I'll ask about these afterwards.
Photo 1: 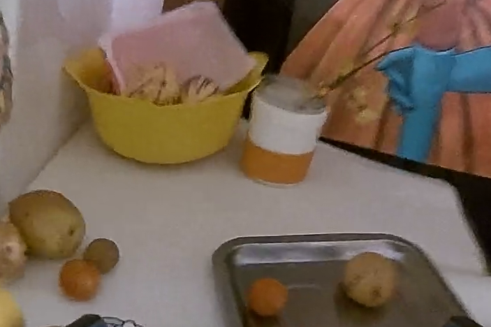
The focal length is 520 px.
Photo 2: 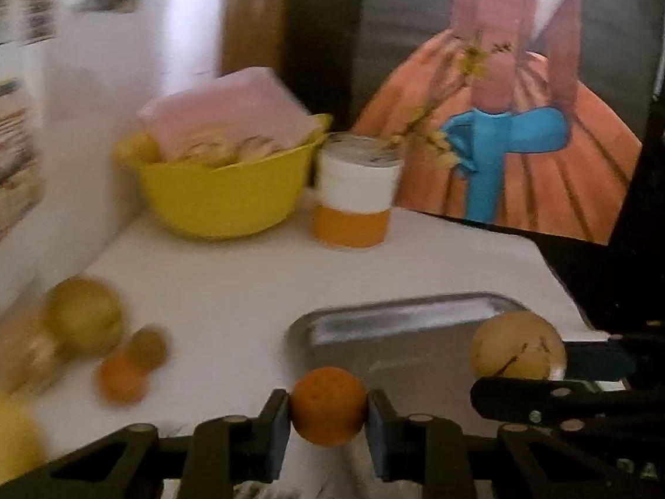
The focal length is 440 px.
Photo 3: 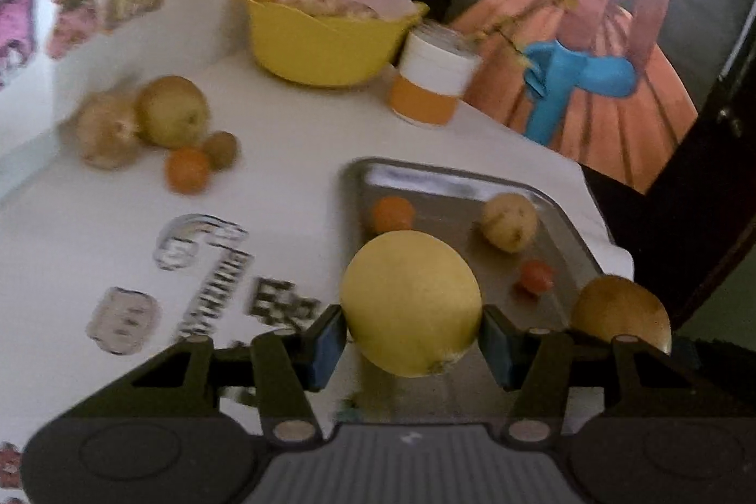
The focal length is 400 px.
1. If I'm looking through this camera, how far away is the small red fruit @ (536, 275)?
267mm.
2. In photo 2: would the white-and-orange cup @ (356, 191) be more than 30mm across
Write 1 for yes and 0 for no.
1
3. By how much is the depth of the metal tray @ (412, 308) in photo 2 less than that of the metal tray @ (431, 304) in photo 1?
103mm.
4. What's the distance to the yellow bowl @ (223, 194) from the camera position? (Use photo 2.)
361mm.
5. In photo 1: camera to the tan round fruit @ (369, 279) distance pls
414mm.
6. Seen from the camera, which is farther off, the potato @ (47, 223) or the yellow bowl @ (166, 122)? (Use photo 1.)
The yellow bowl.
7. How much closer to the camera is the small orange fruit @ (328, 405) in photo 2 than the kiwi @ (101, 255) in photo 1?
262mm.
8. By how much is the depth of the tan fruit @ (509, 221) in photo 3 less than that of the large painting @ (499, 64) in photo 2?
343mm.
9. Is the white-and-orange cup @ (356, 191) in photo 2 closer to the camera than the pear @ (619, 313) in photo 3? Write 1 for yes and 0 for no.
0
